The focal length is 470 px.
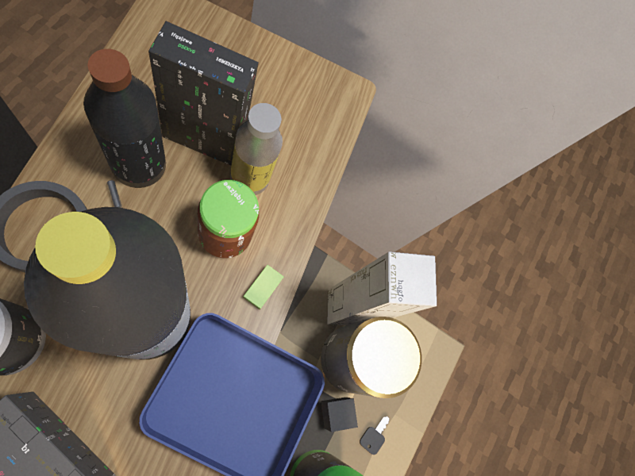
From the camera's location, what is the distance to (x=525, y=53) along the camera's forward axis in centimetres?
59.9

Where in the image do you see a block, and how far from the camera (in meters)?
(339, 414), 0.493 meters

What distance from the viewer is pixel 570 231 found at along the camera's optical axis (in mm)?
1591

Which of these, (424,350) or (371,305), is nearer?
(371,305)

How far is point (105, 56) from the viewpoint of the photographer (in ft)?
1.208

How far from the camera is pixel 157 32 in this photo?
59.0 centimetres

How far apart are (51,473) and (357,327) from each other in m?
0.282

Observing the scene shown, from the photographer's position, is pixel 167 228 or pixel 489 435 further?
pixel 489 435

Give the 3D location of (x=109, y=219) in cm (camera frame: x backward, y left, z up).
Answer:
(-25.9, 11.4, 1.0)

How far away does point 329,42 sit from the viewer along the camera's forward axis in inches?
30.21

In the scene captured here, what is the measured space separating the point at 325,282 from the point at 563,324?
1.229 m

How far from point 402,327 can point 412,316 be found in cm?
12.8

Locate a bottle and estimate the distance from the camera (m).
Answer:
[108,284], 0.234 m

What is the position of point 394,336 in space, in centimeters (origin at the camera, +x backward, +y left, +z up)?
(-44.4, -7.3, -9.3)

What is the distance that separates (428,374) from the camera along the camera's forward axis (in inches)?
21.93

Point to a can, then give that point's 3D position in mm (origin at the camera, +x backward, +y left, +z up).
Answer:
(372, 358), at (-434, -50, -110)

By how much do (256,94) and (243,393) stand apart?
36.0cm

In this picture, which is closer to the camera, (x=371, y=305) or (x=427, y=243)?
(x=371, y=305)

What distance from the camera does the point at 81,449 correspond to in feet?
1.430

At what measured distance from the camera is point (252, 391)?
502mm
